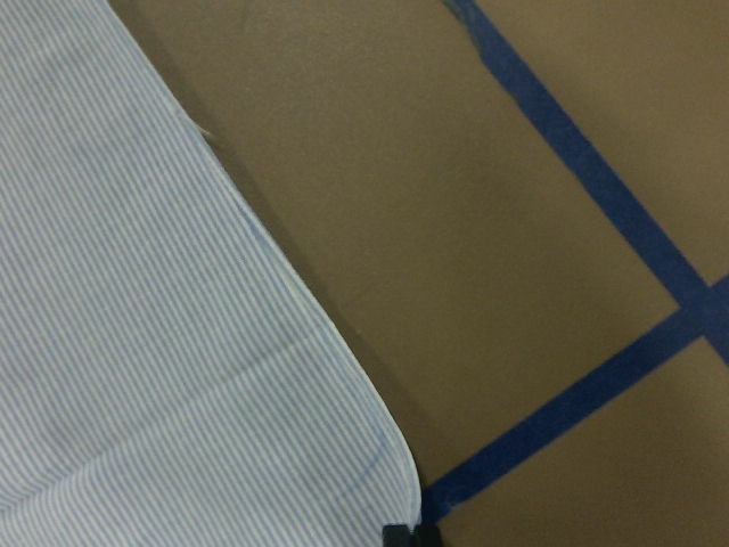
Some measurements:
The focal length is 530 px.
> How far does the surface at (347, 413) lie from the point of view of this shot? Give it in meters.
The surface at (347, 413) sits about 0.168 meters away.
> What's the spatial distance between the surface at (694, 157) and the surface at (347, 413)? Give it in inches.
Straight line: 5.2 inches.
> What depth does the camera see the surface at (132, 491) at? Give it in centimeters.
I'd say 17.3 centimeters.
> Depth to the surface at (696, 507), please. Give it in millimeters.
Its depth is about 154 millimeters.
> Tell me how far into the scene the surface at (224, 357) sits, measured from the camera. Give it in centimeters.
The camera is 17.3 centimeters from the surface at (224, 357).
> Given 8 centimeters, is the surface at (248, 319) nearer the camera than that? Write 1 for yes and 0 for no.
0
